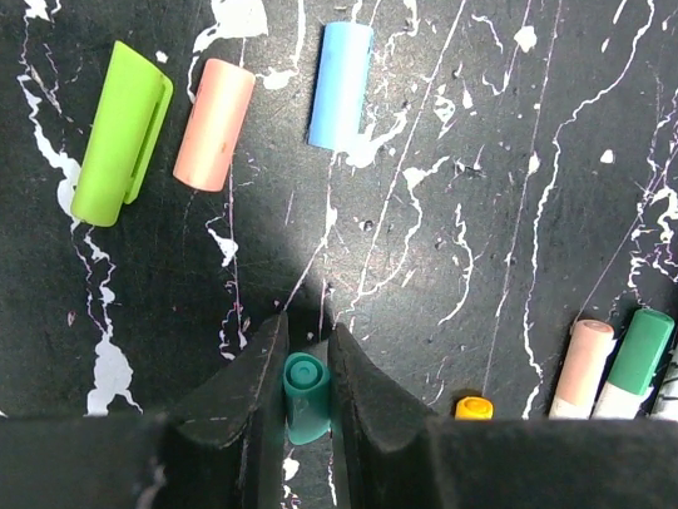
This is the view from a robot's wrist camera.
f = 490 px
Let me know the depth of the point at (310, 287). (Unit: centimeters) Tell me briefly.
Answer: The distance from the camera to the point at (310, 287) is 14.7 centimeters.
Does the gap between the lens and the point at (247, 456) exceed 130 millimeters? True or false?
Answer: False
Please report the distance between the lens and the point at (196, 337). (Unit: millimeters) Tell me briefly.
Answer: The camera sees the point at (196, 337) at a depth of 143 millimeters.
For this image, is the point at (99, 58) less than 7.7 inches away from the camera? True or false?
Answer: True
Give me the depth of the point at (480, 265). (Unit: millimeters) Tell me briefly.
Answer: Measured from the camera, the point at (480, 265) is 161 millimeters away.
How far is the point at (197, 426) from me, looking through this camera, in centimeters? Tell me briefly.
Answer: The point at (197, 426) lies at roughly 6.9 centimeters from the camera.
